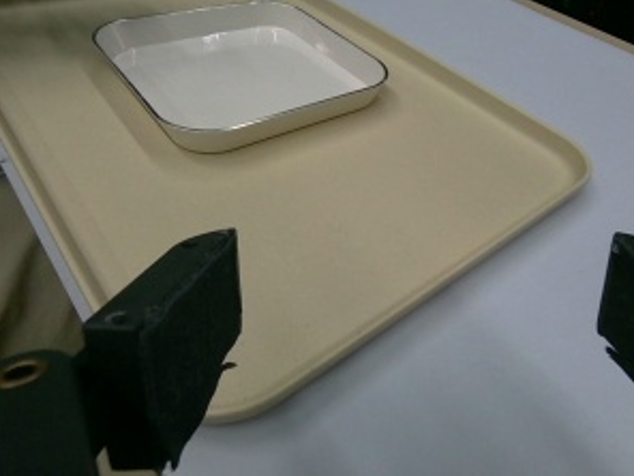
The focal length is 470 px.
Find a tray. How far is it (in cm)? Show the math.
Pixel: (240, 71)
Endpoints: (136, 90), (372, 57)
Size in the image = √((372 - 136)² + (90 - 57)²) = 238 px
Physical size ≈ 15.8 cm
Distance from the camera = focal length · physical size / size in the image = 470 · 15.8 / 238 = 31.2 cm
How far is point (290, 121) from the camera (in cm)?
27.3
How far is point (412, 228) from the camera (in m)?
0.23
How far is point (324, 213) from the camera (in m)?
0.23
